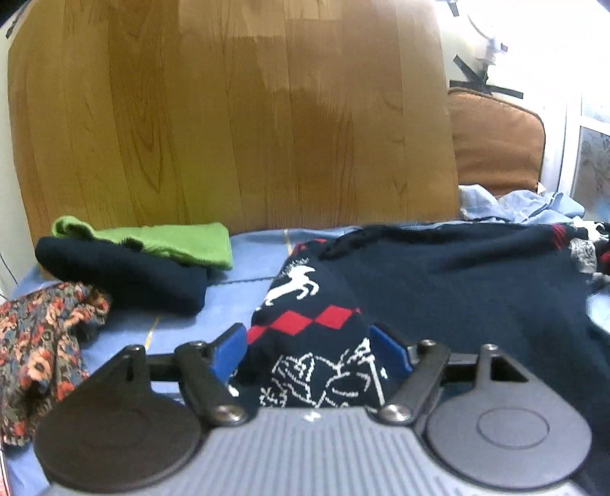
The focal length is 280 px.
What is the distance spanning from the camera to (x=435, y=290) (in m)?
0.243

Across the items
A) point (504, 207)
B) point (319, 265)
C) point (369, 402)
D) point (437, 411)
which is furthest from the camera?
point (504, 207)

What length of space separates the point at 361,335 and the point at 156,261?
214mm

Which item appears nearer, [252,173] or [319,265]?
[319,265]

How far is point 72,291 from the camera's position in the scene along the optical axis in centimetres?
21.5

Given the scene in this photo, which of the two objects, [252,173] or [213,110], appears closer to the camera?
[213,110]

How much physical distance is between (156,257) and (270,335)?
155mm

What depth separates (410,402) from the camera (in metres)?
0.063

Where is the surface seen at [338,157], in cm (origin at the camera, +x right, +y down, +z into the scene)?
(4.2, -15.6, 40.7)

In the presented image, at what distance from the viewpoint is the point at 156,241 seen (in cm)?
28.4

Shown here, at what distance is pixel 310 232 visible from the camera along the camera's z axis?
0.413 metres

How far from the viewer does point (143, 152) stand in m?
0.343

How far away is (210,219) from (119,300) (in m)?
0.198

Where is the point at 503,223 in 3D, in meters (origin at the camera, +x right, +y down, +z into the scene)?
(0.297, -0.059, 0.362)

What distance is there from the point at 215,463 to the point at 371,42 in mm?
485

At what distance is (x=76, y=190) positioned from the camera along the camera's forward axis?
328mm

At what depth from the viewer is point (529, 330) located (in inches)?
8.06
